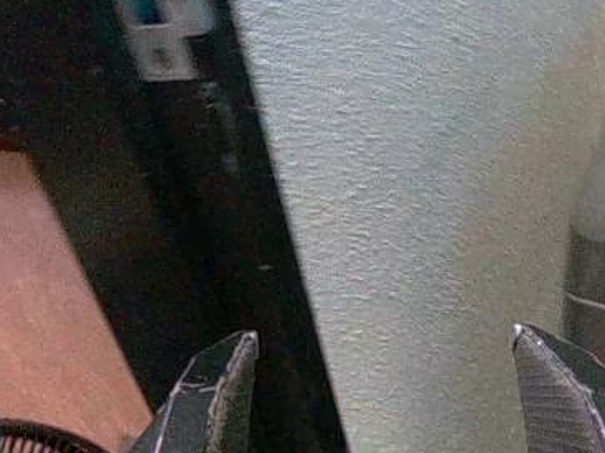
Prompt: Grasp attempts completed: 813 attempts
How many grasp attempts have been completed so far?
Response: 813 attempts

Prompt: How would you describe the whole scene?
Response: A pale, textured, wall-like surface takes up much of the middle and right, and a dark, slanted band runs down the left side with a small whitish fitting near its top. A brownish-pink surface shows at the far left. Two dark, worn gripper fingers point up from the bottom edge.

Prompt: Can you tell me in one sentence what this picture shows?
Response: It is a blurry, tilted close-up of a pale textured surface beside a dark strip, with two gripper fingers poking in from the bottom.

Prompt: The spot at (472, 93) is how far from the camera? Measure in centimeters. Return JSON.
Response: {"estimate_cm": 46.7}

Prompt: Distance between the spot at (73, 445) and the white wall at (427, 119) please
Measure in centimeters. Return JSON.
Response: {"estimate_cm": 37.4}

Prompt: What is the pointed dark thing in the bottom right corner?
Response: A gripper finger

